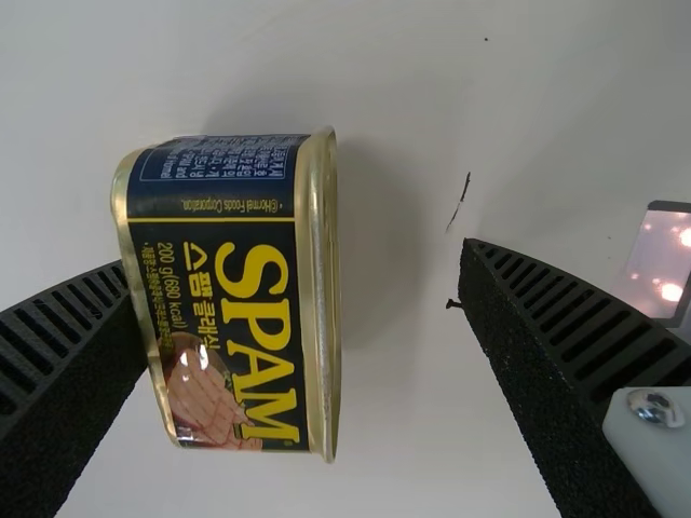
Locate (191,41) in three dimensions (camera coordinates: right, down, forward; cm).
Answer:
(-4.8, -6.8, 13.1)

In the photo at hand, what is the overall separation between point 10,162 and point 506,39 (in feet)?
0.558

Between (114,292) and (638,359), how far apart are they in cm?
11.2

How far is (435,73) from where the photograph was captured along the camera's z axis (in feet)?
0.444

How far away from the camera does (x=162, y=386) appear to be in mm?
118

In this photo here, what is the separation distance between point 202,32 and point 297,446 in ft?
0.424

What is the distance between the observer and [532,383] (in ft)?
0.268

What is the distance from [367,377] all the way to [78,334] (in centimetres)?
11.9

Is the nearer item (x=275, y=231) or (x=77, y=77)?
(x=275, y=231)

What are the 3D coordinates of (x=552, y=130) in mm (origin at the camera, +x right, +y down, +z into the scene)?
(69, -43, 142)

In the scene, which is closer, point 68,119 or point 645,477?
point 645,477

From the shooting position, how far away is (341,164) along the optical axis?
0.147 meters

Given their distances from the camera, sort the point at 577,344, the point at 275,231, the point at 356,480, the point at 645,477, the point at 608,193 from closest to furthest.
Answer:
the point at 645,477 → the point at 577,344 → the point at 275,231 → the point at 608,193 → the point at 356,480

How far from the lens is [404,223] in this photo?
0.507 feet

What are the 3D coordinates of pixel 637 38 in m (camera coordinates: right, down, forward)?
(0.091, -0.069, 0.131)

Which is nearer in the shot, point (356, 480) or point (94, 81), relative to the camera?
point (94, 81)

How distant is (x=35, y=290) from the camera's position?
164 mm

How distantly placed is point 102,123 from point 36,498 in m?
0.115

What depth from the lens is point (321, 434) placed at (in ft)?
0.407

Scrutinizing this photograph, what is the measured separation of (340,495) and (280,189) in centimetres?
17.1

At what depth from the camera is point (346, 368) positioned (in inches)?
7.03

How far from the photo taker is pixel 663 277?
6.51 inches

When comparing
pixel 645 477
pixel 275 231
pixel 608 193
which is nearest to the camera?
pixel 645 477
